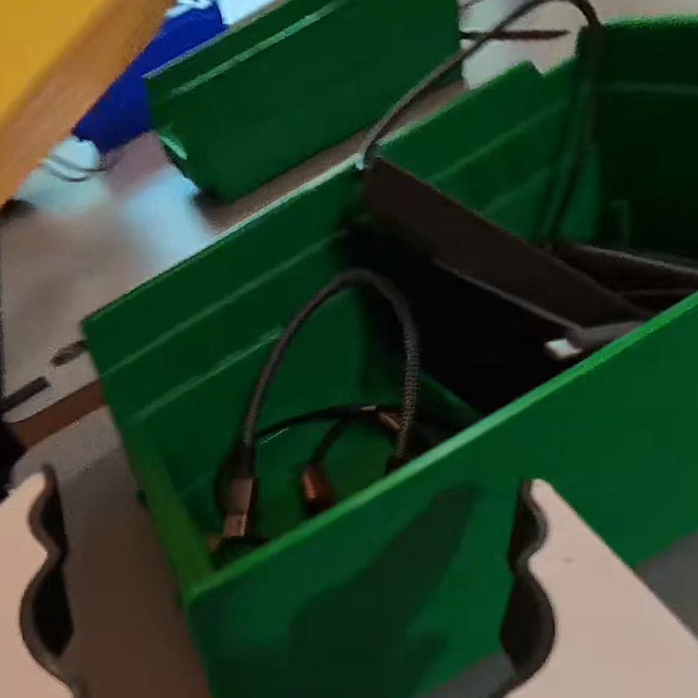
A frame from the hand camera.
Prompt: camera to the black divider located at (476, 239) distance pls
Spell it out.
Response: two hundred ninety-one millimetres

Prompt: Estimate the distance that separates the green bin located at (628, 383) and the black divider located at (476, 239). Spell it out.
Response: one hundred twenty-two millimetres

Prompt: Estimate the distance between the camera and the green bin located at (628, 383). Spell it out.
Response: one hundred eighty millimetres

Prompt: I'm trying to figure out if point (677, 82) or point (21, 89) is closer to the camera. Which?
Response: point (21, 89)

Prompt: What's farther from the viewpoint: point (2, 231) or point (416, 237)?
Response: point (2, 231)

Prompt: Determine the additional camera distance of point (568, 233) over point (203, 691). Spell it out.
Response: one hundred fifty-four millimetres

Prompt: Depth reading at point (676, 674)? Spell it out.
Response: seventy-nine millimetres

